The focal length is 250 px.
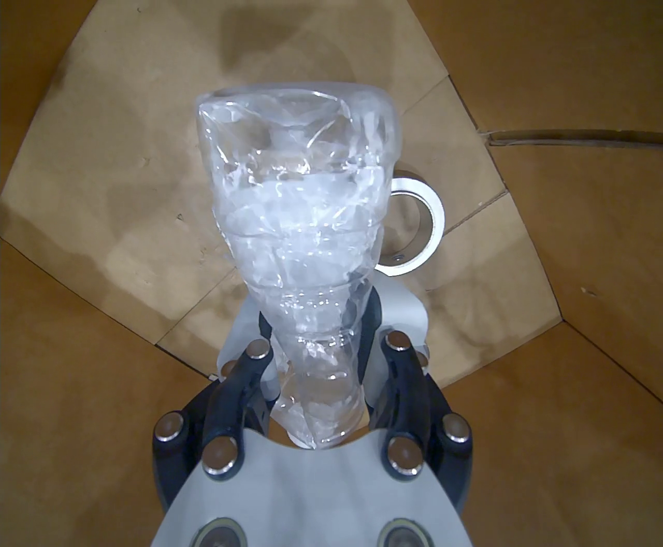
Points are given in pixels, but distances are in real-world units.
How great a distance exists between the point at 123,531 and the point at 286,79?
215 mm

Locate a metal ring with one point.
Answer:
(431, 220)

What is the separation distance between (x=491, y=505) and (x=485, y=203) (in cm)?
15.7

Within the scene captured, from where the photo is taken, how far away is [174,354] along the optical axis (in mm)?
175

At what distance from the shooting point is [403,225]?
144mm

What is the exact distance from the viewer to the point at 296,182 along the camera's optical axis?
67 mm

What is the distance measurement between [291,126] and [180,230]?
0.102m

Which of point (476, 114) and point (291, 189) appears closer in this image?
point (291, 189)

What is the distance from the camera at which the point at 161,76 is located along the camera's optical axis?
0.338 feet

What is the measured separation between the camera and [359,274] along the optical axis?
0.090m

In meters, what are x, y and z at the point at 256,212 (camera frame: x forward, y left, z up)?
(0.070, 0.020, 0.017)

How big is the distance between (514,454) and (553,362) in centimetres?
6.5

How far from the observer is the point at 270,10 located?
95 mm

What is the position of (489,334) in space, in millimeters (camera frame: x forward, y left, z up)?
(177, -116, -42)

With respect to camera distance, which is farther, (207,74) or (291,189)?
(207,74)

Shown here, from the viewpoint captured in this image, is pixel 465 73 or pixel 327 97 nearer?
pixel 327 97

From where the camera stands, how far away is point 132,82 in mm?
103

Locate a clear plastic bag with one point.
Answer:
(300, 206)

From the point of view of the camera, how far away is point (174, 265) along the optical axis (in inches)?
5.74
